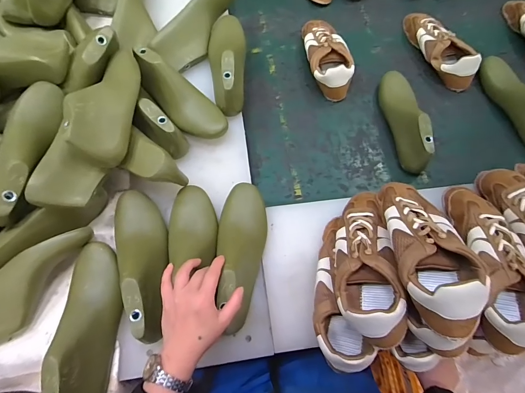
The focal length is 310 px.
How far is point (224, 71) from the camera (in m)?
0.60
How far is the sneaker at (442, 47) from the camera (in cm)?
73.9
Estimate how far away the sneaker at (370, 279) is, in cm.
45.7
